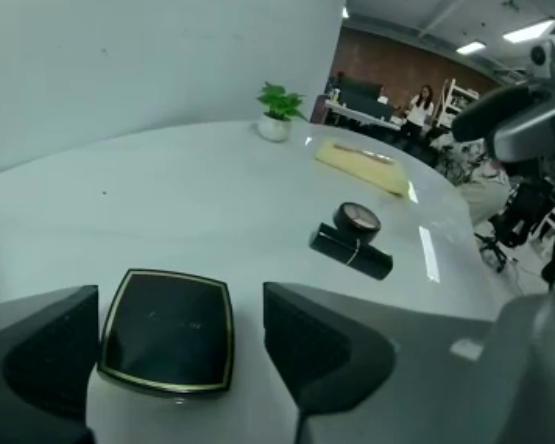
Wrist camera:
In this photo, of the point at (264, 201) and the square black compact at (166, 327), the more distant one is the point at (264, 201).
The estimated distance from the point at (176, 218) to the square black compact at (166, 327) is 11.0 centimeters.
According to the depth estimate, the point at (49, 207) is 14.0 centimeters from the camera.
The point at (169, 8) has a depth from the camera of 23.1 centimeters.
